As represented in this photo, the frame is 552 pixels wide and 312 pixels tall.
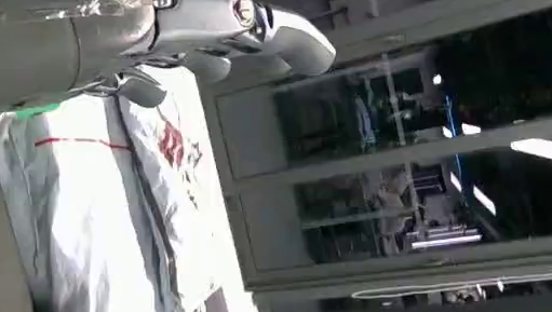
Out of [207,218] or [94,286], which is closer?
[94,286]

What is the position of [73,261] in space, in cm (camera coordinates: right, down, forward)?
(-17.4, 9.1, 37.7)

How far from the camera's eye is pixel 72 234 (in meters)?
0.39

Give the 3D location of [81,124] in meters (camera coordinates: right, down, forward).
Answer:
(-0.183, -0.030, 0.419)

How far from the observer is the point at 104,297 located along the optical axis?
38.8cm

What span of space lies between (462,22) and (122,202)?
187.9 cm

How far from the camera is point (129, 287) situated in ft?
1.39

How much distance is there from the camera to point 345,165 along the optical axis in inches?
88.12

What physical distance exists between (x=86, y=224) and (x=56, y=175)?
0.05 metres

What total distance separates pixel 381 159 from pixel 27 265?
1949 millimetres

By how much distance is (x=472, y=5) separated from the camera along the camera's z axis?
1958 millimetres

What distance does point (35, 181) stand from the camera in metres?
0.38

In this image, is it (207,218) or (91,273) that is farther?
(207,218)

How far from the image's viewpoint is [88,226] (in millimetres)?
400

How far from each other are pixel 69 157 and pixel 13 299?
12.8cm

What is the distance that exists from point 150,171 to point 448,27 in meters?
1.82

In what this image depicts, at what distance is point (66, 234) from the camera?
1.247 ft

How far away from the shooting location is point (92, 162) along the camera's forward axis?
16.55 inches

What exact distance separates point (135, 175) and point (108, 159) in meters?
0.04

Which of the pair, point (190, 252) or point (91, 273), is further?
point (190, 252)

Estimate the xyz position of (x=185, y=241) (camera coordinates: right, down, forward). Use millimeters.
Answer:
(-102, 95, 504)
